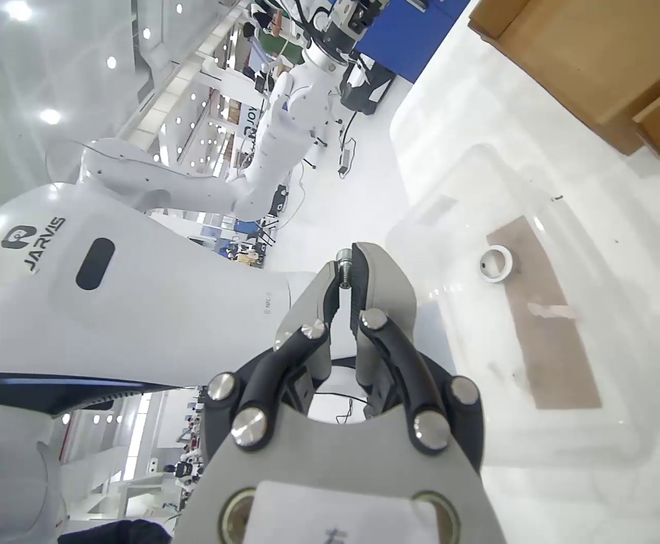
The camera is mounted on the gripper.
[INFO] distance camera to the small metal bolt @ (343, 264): 5.0 in
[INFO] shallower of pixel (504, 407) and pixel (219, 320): pixel (504, 407)
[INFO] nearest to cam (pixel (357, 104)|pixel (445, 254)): pixel (445, 254)
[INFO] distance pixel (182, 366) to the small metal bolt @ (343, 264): 12.7 in
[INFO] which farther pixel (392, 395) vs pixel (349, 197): pixel (349, 197)
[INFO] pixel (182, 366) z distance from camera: 12.6 in
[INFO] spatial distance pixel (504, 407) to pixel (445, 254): 8.8 in
